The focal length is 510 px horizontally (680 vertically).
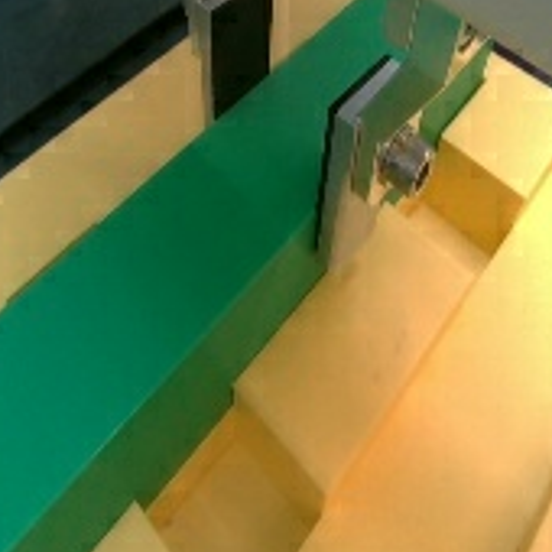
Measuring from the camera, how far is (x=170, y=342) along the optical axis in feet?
0.355

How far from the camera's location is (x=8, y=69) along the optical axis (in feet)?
0.812

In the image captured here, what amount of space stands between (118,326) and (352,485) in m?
0.069

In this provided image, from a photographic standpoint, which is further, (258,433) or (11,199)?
(11,199)

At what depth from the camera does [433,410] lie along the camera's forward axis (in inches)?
5.72

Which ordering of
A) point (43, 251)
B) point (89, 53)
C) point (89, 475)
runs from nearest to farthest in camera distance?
point (89, 475) < point (43, 251) < point (89, 53)

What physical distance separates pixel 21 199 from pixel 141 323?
0.270ft

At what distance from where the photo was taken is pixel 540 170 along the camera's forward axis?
17.7 cm

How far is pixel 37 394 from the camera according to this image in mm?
100

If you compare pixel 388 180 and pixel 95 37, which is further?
pixel 95 37

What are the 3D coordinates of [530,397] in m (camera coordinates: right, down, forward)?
(0.073, 0.026, 0.148)

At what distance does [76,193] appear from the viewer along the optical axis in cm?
16.6

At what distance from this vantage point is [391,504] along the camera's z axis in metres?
0.133

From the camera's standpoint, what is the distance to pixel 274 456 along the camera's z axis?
13.9cm

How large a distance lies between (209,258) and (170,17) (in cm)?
21.7

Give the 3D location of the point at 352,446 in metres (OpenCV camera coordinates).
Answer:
(0.019, 0.033, 0.130)

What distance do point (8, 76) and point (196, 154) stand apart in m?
0.168

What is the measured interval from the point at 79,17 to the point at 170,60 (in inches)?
3.90

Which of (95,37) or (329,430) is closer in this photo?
(329,430)

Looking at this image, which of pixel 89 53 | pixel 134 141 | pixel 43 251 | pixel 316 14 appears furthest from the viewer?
pixel 89 53

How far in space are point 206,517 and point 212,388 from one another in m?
0.036

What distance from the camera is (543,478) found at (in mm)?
138

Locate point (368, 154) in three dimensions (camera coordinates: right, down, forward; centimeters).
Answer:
(1.9, -1.9, 10.8)
